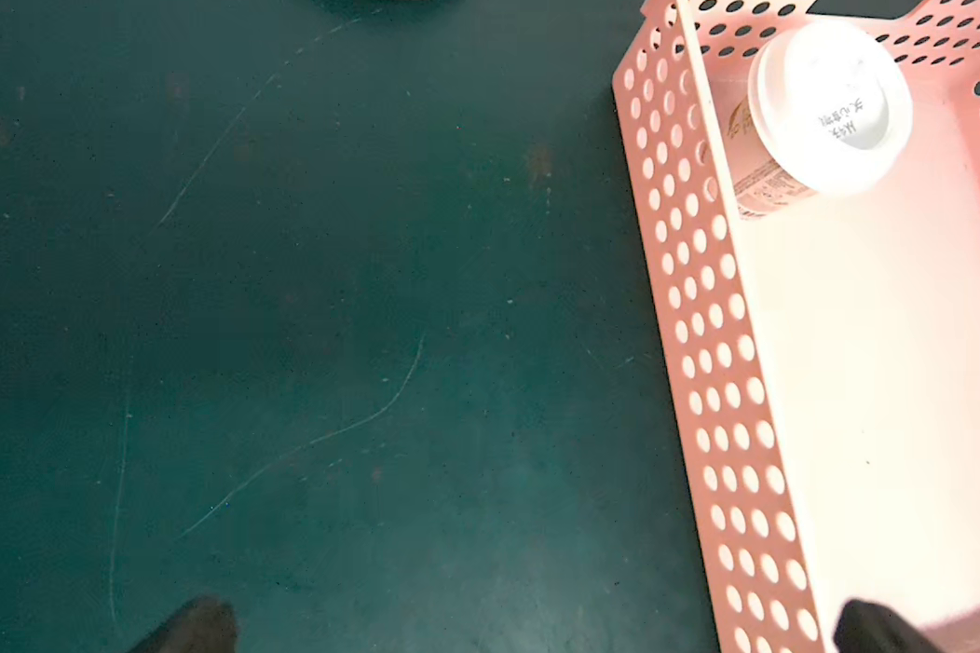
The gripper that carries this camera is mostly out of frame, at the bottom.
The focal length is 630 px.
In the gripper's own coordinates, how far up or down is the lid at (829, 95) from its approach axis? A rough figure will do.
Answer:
up: 4 centimeters
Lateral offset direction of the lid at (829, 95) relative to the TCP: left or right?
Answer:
right
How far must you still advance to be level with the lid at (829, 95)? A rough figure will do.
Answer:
21 centimeters
